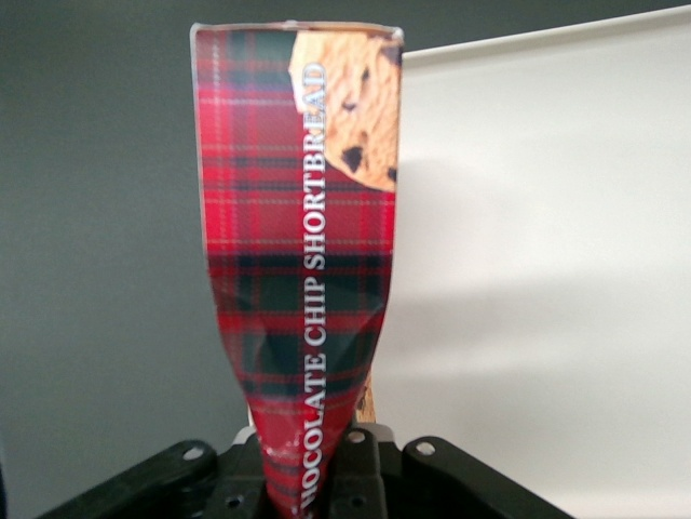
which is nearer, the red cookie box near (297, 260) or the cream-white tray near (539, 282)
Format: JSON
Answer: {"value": "red cookie box"}
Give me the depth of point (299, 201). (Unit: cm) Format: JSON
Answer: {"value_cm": 7.7}
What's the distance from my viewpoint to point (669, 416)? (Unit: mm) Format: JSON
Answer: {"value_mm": 205}
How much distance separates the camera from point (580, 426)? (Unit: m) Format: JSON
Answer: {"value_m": 0.211}
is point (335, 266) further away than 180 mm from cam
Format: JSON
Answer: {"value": false}
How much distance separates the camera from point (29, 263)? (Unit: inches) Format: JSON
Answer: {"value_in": 10.1}
